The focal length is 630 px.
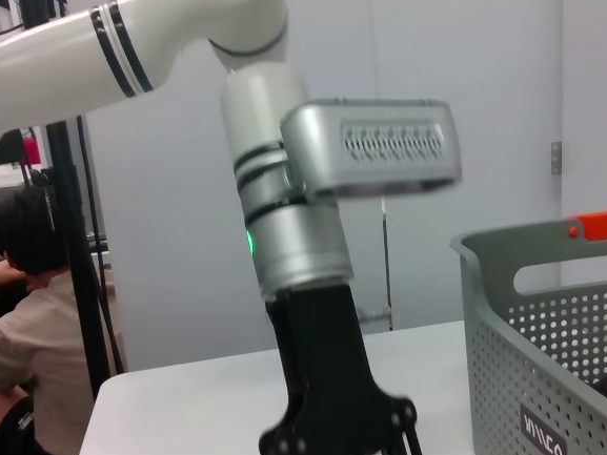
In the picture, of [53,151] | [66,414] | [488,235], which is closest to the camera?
[488,235]

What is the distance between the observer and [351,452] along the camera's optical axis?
13.86 inches

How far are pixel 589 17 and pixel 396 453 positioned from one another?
0.613 meters

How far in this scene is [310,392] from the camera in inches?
13.98

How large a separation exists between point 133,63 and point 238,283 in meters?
0.529

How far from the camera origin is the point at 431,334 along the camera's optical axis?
82.5 cm

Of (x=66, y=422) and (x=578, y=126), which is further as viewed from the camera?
(x=66, y=422)

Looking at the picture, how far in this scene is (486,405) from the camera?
1.613 ft

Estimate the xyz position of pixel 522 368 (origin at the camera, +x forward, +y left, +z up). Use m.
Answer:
(0.413, -0.142, -0.092)

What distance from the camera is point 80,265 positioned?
1092mm

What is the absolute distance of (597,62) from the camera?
75.1 cm

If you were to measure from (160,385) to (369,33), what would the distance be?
1.681 feet

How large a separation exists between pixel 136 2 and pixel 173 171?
0.468 meters

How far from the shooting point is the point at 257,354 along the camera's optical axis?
2.652ft

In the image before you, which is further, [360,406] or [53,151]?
[53,151]

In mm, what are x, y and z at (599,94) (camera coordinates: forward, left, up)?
(756, -351, 159)

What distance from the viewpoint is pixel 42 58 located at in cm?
40.7
